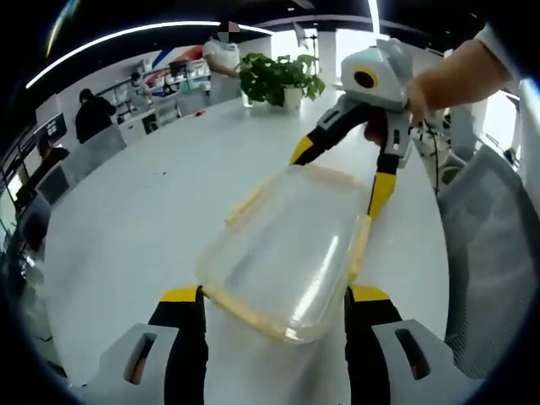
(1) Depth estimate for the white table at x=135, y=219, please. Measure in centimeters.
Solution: Somewhere near 26.0 centimeters.
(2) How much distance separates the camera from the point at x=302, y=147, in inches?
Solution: About 8.8 inches.
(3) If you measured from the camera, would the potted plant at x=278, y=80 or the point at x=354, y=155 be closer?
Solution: The point at x=354, y=155 is nearer the lens.
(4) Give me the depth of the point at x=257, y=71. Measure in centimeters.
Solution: 55.2 centimeters or so.
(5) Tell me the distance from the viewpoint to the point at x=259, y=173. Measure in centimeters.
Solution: Looks like 34.1 centimeters.
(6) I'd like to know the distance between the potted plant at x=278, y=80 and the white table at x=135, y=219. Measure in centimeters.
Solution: Just about 66.2 centimeters.
